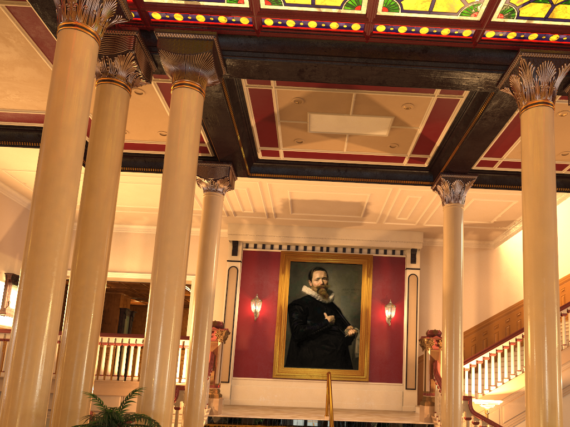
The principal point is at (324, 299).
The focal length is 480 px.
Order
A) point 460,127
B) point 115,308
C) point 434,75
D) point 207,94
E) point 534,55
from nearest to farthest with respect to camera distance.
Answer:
point 534,55
point 434,75
point 207,94
point 460,127
point 115,308

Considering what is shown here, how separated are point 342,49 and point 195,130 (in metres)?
1.97

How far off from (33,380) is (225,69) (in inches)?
159

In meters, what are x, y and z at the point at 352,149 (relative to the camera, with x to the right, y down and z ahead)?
(0.47, -2.60, 8.36)

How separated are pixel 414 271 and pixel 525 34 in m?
8.10

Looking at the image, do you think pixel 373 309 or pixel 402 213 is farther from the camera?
pixel 373 309

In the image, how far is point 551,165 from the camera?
525 cm

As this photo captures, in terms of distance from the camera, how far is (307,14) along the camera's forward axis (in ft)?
17.2

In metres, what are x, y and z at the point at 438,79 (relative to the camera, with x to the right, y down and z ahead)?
(1.36, -2.67, 5.87)

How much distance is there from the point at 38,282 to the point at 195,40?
120 inches

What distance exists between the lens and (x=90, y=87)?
4497 mm

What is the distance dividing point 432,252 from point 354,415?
5566mm

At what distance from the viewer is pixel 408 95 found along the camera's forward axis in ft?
21.9

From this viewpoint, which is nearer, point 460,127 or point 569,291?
point 460,127

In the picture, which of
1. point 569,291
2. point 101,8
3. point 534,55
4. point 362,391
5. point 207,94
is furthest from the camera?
point 569,291

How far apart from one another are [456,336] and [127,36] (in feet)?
20.6

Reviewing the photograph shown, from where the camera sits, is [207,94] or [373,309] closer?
[207,94]

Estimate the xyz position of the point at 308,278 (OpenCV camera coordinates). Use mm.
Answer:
(-403, -568, 13209)

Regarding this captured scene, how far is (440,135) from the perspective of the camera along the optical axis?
7798 mm

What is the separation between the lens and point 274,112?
23.8 ft

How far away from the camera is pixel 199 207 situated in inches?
468

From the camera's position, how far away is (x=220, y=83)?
227 inches

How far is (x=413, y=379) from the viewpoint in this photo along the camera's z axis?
41.9 ft
